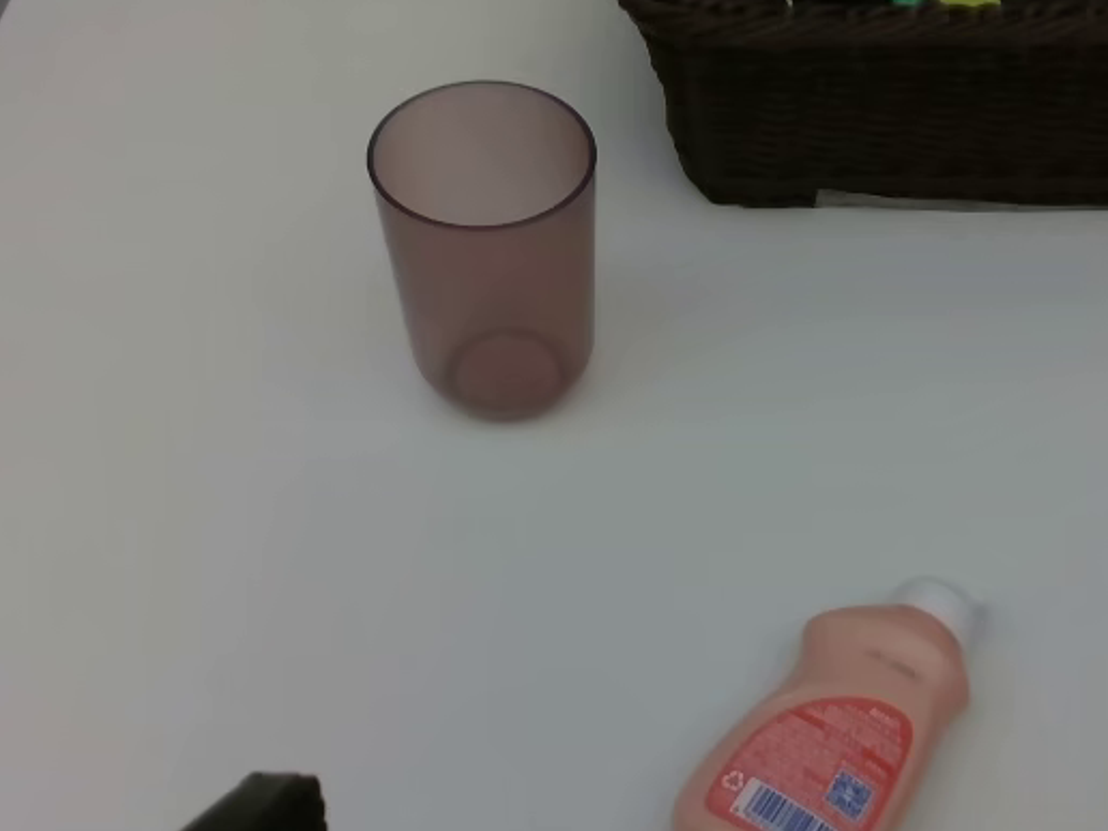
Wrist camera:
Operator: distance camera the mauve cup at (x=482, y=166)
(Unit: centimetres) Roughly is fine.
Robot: Approx. 44 centimetres.
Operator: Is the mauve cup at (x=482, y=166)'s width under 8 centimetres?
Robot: Yep.
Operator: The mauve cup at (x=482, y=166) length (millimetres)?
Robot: Approx. 111 millimetres.
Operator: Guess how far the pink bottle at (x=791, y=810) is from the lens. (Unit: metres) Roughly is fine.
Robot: Approx. 0.35 metres.
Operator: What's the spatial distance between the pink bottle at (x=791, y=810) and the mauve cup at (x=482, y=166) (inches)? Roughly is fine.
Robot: Approx. 9 inches.
